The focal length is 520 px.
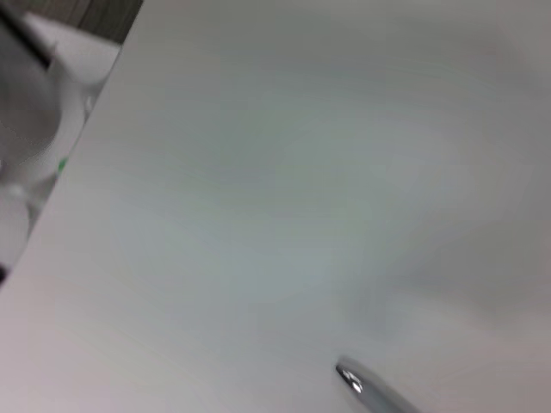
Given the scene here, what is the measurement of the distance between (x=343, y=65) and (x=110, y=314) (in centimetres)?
19.3

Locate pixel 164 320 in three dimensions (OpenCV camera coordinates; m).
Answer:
(-0.062, 0.060, 0.278)

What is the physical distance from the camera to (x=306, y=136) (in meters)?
0.301

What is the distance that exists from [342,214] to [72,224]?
14.9cm

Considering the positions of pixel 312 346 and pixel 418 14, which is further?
pixel 418 14

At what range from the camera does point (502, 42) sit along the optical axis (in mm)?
316

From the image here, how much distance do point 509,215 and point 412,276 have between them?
0.065 meters

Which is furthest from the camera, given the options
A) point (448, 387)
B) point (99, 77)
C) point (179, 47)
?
point (99, 77)

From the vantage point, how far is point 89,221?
0.947 ft

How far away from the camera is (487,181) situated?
297mm

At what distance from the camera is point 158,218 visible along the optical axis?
29.0 cm

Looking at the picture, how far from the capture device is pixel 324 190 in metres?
0.294

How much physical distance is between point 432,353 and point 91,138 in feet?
0.728

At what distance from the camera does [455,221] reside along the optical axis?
0.292m

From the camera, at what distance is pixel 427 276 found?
285 millimetres

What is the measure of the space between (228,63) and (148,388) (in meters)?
0.187

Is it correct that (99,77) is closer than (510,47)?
No

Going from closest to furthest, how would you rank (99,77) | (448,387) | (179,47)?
(448,387), (179,47), (99,77)

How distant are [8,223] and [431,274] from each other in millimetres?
654

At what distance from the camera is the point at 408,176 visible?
29.7 cm

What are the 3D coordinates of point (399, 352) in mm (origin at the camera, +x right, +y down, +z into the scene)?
(62, 76, 276)

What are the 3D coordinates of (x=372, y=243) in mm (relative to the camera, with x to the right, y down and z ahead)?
(50, 19, 288)

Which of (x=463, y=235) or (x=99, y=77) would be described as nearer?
(x=463, y=235)
